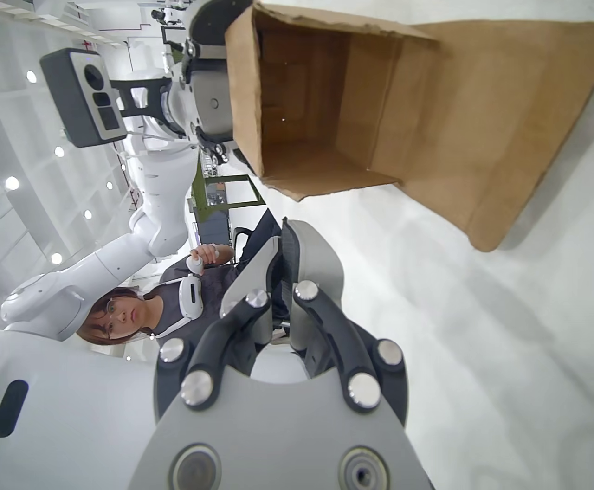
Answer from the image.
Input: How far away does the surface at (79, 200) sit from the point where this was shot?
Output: About 4.843m from the camera.
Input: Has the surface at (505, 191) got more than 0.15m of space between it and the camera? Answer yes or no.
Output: No.
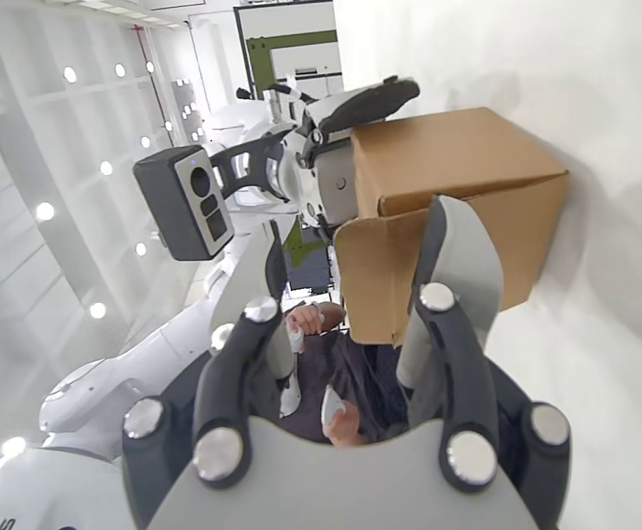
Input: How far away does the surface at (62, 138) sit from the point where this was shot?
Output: About 4.822m from the camera.
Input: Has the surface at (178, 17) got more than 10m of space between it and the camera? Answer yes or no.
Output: No.
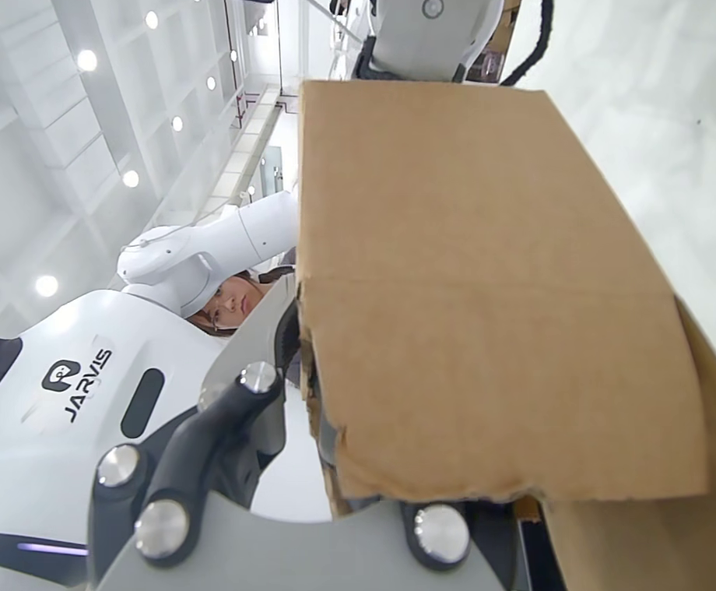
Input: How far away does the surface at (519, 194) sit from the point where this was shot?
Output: About 0.091m from the camera.
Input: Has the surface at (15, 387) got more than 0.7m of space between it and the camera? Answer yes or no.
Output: No.
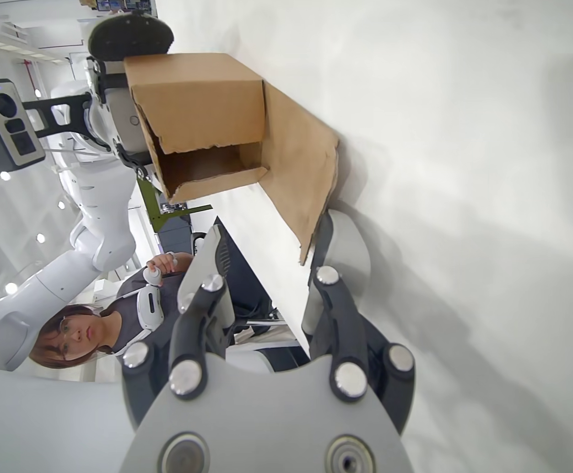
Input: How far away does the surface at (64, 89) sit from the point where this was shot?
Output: About 0.229m from the camera.
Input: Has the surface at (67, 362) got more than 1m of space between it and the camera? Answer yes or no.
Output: No.
